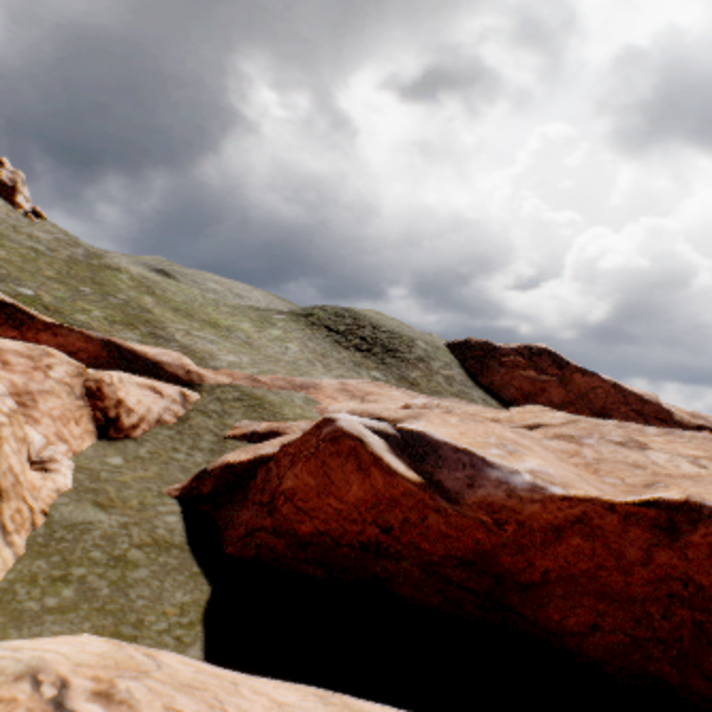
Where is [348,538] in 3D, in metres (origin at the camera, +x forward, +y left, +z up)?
(22.45, 0.19, -5.91)

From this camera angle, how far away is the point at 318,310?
69.8 metres

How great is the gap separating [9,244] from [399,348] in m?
34.0

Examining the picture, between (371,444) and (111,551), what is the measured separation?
8598 millimetres

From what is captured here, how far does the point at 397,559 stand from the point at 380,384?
28.0 metres

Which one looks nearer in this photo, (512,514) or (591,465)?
(512,514)

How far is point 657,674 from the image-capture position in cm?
2126

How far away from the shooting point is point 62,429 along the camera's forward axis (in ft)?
90.2

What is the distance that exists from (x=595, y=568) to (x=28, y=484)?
17.9 meters

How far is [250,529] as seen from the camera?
23406 mm

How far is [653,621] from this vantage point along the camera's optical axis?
20.7m

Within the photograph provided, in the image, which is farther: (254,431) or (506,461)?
(254,431)

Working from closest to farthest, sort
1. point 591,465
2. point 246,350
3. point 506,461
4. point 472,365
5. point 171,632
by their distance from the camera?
1. point 171,632
2. point 506,461
3. point 591,465
4. point 246,350
5. point 472,365

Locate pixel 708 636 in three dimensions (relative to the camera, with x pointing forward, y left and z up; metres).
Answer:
(20.06, -10.43, -8.25)

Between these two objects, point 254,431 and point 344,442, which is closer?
point 344,442

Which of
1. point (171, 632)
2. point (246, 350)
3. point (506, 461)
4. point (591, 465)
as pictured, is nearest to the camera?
point (171, 632)

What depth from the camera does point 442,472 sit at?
21721mm

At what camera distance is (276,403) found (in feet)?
125

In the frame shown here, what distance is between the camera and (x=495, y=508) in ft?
67.7

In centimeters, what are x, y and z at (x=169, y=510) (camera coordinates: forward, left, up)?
(2506, 662, -553)

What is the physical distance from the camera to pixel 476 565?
2162cm

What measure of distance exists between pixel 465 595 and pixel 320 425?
290 inches

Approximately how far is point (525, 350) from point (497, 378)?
427 cm
